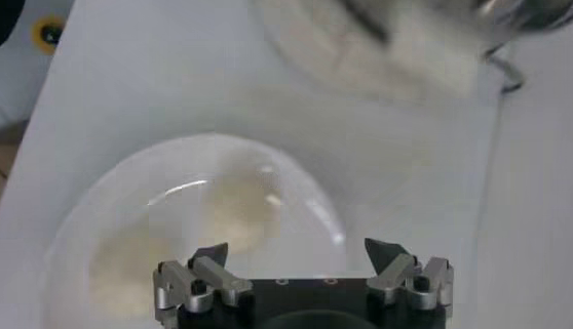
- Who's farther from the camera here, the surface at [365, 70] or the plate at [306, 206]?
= plate at [306, 206]
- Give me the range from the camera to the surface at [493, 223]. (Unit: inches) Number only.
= 19.4
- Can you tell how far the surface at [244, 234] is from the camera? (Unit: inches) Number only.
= 14.8
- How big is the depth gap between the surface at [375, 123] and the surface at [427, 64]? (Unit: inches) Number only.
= 8.4
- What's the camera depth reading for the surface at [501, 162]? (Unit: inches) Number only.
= 20.1
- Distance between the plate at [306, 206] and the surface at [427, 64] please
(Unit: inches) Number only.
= 8.2
